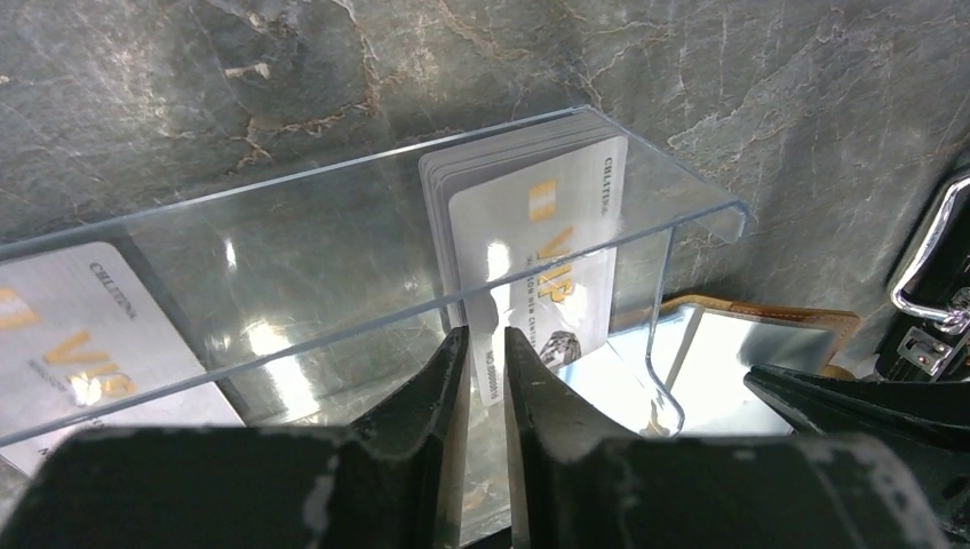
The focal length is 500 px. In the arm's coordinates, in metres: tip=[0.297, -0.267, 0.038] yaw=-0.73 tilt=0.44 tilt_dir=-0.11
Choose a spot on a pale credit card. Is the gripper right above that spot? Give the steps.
Pale credit card: at (540, 214)
Where the gripper would land: (464, 297)
Gap right in the image ≈ 0.027 m
Gap up in the image ≈ 0.025 m
Image right, in the arm's axes = (cos(yaw), sin(yaw)) = (cos(-0.73), sin(-0.73)) = (0.745, -0.667)
Image up, in the arm's axes = (-sin(yaw), cos(yaw)) = (0.667, 0.745)
Move = gap right * image right + gap up * image up = 0.027 * (0.745, -0.667) + 0.025 * (0.667, 0.745) = (0.037, 0.001) m
New position = tip + move = (0.297, -0.267) + (0.037, 0.001) = (0.334, -0.266) m
Length of the move = sqrt(0.037^2 + 0.001^2) = 0.037 m
Lined up (within 0.02 m)? 0.037 >= 0.02, so no
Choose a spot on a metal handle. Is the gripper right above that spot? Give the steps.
Metal handle: at (938, 315)
Where the gripper would land: (464, 297)
Gap right in the image ≈ 0.291 m
Gap up in the image ≈ -0.087 m
Image right, in the arm's axes = (cos(yaw), sin(yaw)) = (cos(-0.73), sin(-0.73)) = (0.745, -0.667)
Image up, in the arm's axes = (-sin(yaw), cos(yaw)) = (0.667, 0.745)
Move = gap right * image right + gap up * image up = 0.291 * (0.745, -0.667) + (-0.087) * (0.667, 0.745) = (0.159, -0.259) m
New position = tip + move = (0.297, -0.267) + (0.159, -0.259) = (0.456, -0.526) m
Length of the move = sqrt(0.159^2 + (-0.259)^2) = 0.304 m
Lined up (within 0.02 m)? 0.304 >= 0.02, so no
